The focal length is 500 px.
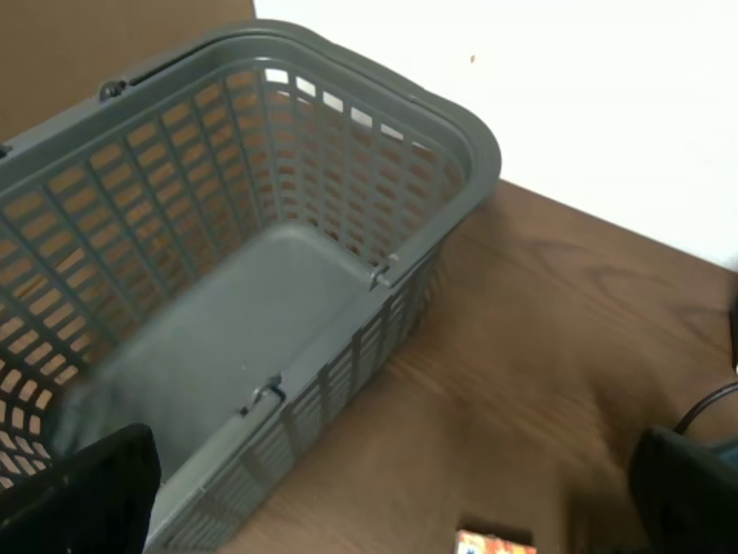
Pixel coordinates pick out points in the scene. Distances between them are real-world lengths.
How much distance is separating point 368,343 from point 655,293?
0.44 m

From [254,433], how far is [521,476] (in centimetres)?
35.2

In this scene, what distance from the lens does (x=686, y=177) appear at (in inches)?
23.44

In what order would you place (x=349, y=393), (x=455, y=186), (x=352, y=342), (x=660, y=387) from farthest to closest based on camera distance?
(x=660, y=387)
(x=349, y=393)
(x=455, y=186)
(x=352, y=342)

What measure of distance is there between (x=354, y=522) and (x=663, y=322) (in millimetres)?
440

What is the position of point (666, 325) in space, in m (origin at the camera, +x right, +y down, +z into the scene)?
(0.371, 0.060, 0.603)

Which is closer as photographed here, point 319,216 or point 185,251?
point 185,251

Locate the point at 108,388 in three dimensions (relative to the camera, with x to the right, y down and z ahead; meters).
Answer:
(-0.270, 0.116, 0.529)

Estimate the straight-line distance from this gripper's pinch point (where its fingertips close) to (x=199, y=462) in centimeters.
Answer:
18.1

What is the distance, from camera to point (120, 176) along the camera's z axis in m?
0.45

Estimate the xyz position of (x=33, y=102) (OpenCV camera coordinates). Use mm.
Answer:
(-355, -185, 540)

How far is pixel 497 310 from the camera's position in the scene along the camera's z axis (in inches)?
24.24

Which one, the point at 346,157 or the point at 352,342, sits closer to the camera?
the point at 352,342

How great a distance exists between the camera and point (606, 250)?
0.67 m

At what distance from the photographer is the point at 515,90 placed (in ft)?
2.07

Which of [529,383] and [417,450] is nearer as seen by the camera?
[417,450]

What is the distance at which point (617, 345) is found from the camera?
588 mm

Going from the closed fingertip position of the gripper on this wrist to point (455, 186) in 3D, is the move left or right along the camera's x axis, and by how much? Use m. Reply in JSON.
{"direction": "right", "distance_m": 0.068}

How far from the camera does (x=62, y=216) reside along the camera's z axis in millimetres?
418

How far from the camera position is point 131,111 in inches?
16.48

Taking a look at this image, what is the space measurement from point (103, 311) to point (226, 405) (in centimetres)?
15.3

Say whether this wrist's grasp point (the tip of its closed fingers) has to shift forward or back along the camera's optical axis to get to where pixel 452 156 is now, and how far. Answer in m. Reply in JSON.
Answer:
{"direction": "forward", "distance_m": 0.306}

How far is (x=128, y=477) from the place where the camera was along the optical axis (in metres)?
0.09

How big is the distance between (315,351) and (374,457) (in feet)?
0.90

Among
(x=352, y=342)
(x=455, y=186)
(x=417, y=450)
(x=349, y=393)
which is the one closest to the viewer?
(x=352, y=342)

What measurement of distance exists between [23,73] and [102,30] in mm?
101

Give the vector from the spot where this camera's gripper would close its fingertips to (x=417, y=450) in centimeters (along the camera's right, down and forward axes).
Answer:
(4.8, 14.7, 42.6)
